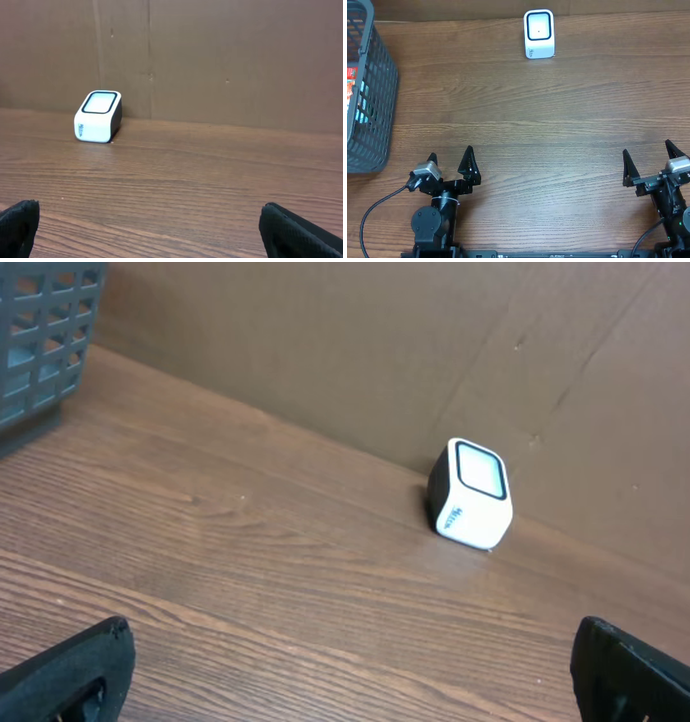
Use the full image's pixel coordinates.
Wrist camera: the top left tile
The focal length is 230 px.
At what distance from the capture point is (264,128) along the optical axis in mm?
611

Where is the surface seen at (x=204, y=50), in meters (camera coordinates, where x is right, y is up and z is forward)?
(0.078, 0.186, 0.560)

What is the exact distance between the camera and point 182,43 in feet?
1.840

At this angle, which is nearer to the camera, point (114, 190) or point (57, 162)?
point (114, 190)

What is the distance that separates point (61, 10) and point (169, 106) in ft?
1.245

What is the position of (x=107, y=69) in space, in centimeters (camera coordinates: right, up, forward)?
(-17.6, 16.4, 62.1)

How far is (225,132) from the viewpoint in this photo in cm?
58.5

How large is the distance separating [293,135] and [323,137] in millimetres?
65

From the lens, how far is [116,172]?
424 millimetres

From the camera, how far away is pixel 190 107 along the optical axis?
2.057 feet

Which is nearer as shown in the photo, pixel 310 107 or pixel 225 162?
pixel 225 162

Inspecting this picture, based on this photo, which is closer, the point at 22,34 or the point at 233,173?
the point at 233,173

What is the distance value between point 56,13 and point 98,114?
309 millimetres

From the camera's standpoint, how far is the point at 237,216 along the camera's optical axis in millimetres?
339

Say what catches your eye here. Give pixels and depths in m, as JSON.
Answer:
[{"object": "brown wall", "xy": [210, 58], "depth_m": 0.566}]

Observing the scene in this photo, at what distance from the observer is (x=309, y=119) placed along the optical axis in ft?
1.931

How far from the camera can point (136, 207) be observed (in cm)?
34.8

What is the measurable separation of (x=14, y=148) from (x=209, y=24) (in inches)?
20.66
